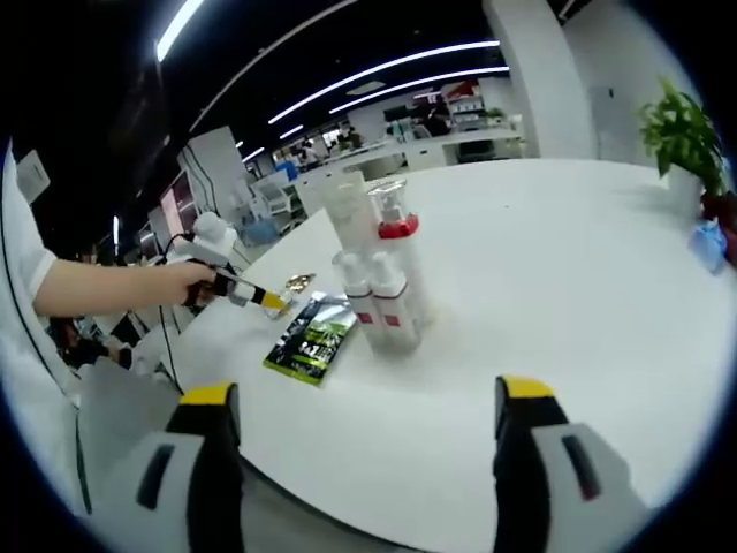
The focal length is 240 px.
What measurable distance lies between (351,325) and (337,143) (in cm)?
546.3

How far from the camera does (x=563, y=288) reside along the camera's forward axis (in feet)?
0.769

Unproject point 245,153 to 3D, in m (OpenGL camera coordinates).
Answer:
(-2.795, 2.815, -4.599)

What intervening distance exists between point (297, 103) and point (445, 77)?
3.288 meters

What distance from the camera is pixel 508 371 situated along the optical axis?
0.620 feet

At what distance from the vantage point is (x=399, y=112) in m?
4.310

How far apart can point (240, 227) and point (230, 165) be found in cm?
146.3

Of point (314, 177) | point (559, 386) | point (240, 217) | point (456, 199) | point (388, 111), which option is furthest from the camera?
point (388, 111)

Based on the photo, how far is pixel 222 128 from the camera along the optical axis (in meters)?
3.724

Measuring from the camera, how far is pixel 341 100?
454.5cm

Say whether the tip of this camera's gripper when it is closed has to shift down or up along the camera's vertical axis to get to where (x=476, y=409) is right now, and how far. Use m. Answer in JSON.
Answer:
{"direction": "down", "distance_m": 0.063}

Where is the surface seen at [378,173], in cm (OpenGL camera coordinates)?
(17.1, 145.0, -323.6)

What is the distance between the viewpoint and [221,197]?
3869mm

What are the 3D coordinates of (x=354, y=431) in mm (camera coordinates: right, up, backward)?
(-11, -148, -194)

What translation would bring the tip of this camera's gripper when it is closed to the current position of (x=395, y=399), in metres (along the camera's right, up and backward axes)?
(0.017, -0.066, -0.085)

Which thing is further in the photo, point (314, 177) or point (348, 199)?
point (314, 177)

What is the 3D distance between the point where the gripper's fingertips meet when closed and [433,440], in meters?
0.102

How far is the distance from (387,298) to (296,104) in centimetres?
554.2

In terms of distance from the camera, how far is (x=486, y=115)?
3.707 meters

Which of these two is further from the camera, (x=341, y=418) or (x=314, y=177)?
(x=314, y=177)

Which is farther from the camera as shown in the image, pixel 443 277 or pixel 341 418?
pixel 443 277

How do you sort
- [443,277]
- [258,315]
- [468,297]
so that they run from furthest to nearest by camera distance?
[258,315] → [443,277] → [468,297]

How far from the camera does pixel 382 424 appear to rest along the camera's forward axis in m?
0.193

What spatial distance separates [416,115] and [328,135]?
2.059m

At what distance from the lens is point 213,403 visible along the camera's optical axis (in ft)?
0.244

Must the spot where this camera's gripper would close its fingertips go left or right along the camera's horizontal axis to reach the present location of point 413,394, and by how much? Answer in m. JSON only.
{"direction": "right", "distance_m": 0.035}

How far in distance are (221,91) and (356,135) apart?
125.91 inches
